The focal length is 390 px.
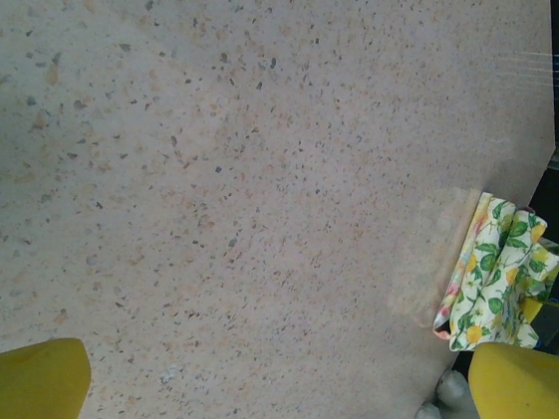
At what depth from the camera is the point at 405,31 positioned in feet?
0.769

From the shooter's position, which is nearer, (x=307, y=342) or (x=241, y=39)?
(x=241, y=39)

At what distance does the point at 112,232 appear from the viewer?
0.459 ft

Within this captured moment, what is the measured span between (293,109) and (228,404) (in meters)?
0.173

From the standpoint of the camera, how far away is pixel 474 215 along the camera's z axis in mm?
449

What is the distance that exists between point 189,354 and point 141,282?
5.6cm

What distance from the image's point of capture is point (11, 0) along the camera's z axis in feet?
0.328

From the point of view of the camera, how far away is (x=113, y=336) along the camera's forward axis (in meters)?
0.154

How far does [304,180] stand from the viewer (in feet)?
0.693

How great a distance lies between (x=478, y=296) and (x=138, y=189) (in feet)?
1.400

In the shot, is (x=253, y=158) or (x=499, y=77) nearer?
(x=253, y=158)

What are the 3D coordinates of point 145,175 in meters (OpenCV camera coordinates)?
(-0.049, -0.013, 0.143)

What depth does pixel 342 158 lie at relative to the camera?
23.0 centimetres

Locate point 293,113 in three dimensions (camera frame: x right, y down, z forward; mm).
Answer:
(7, -46, 188)

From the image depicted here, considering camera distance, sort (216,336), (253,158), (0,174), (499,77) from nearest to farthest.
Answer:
(0,174) → (253,158) → (216,336) → (499,77)

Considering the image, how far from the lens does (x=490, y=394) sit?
0.085 meters

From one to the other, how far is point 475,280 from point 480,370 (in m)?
0.404

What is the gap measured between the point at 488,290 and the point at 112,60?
1.487 ft

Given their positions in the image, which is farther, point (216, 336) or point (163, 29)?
point (216, 336)

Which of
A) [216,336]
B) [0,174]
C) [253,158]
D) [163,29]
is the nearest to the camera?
[0,174]

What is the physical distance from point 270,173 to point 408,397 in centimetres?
47.1

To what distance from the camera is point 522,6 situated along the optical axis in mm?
360

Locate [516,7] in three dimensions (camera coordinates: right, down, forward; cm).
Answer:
(21.1, -18.0, 35.1)
